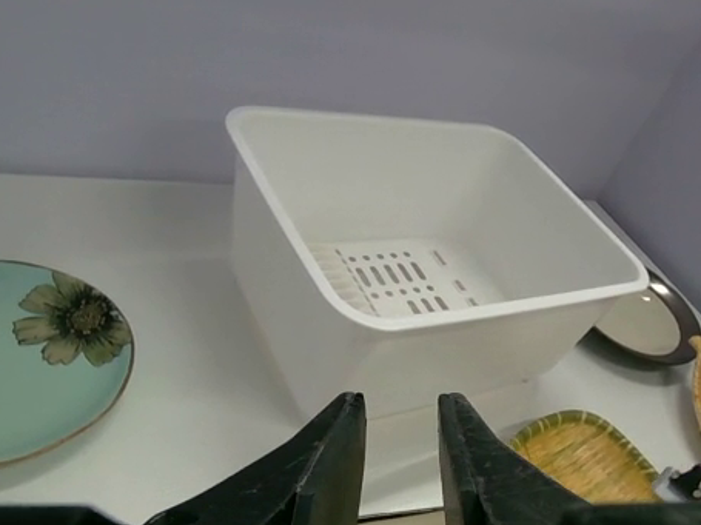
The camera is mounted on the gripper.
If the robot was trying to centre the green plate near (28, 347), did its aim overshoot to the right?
Yes
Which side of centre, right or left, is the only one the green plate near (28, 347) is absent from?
Right
